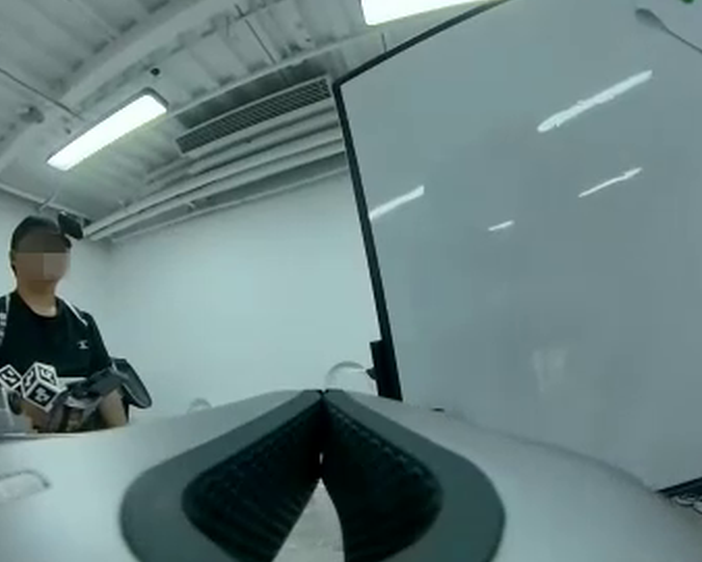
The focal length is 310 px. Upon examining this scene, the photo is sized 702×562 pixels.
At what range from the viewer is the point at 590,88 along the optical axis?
1.248ft

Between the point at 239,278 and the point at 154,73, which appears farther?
the point at 239,278

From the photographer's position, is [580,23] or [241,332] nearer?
[580,23]

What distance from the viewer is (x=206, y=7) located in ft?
3.45

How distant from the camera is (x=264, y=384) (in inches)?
104.76

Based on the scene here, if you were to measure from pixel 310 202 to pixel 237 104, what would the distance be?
104.0 centimetres

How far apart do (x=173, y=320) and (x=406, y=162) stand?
3127 mm

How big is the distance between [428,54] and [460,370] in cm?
58.4

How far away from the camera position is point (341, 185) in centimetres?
264.1

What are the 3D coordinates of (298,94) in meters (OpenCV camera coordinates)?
(-0.333, -1.212, 1.792)

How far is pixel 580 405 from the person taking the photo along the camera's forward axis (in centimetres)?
39.6

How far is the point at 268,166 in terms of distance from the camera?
2.36m

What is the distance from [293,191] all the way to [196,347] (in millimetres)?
1782

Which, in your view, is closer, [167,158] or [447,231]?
[447,231]

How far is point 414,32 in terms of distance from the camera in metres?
1.59

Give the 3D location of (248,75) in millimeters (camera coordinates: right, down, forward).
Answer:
(-614, -1241, 1586)

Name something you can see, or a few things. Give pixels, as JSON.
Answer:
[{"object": "whiteboard", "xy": [655, 231]}]

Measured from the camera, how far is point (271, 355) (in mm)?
2671
